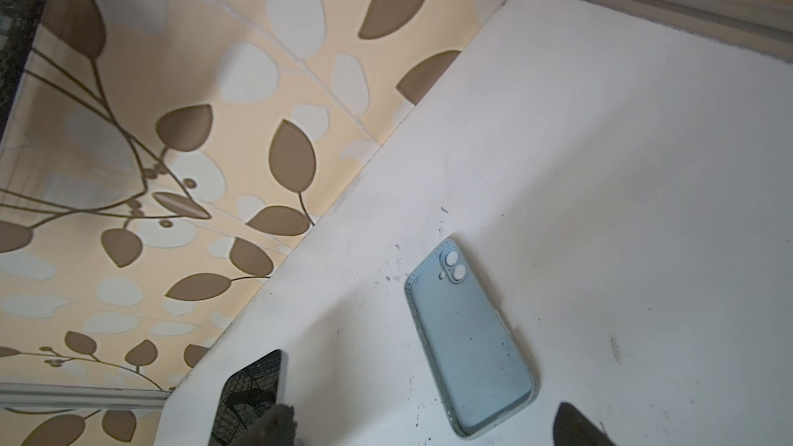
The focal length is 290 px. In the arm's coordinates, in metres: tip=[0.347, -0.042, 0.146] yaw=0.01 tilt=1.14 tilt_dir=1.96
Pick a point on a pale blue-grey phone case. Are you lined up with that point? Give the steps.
Pale blue-grey phone case: at (487, 385)
Spot straight below the gripper: (553, 429)
Error right in the image ≈ -0.041 m
Error up in the image ≈ 0.028 m
Image right, in the arm's axes = (cos(yaw), sin(yaw)) = (cos(0.01), sin(0.01)) = (1.000, 0.010)
Image up, in the arm's axes = (-sin(yaw), cos(yaw)) = (-0.010, 1.000)
Move = error right * image right + error up * image up = -0.041 * (1.000, 0.010) + 0.028 * (-0.010, 1.000) = (-0.041, 0.028) m
New position = tip + move = (0.347, -0.042) + (-0.041, 0.028) = (0.306, -0.014) m
Distance to move = sqrt((-0.041)^2 + 0.028^2) = 0.050 m
Lined up (within 0.02 m)? 0.050 >= 0.02, so no
